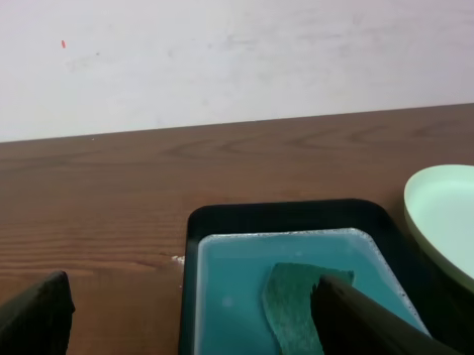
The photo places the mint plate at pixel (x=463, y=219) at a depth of 0.308 metres.
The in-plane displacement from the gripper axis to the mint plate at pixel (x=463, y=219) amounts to 0.257 metres right and 0.102 metres down.
